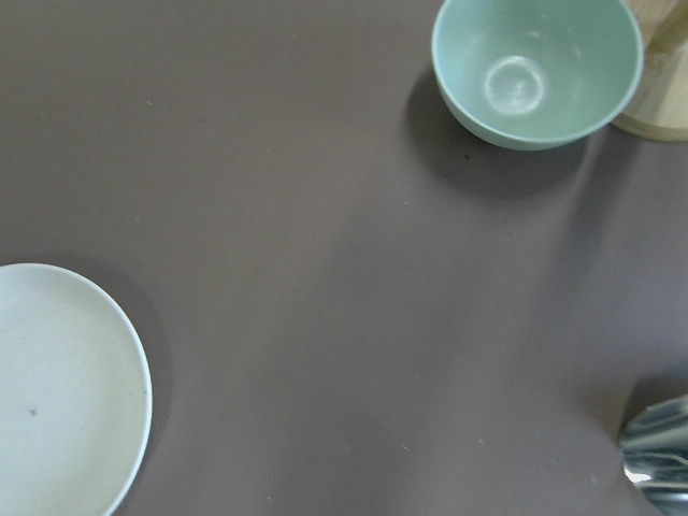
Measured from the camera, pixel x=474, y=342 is 35 cm away.
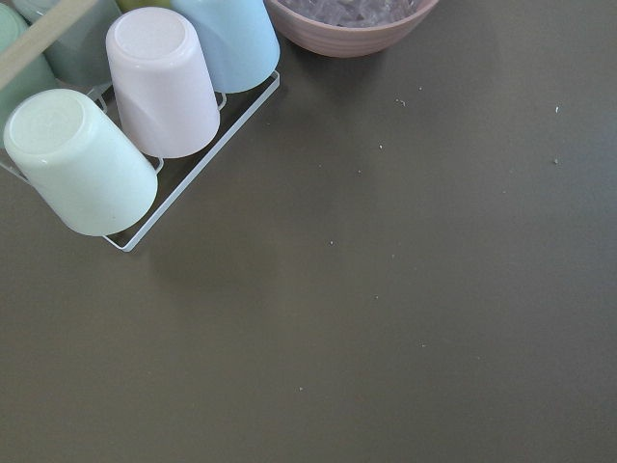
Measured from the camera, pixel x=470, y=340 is 41 cm away.
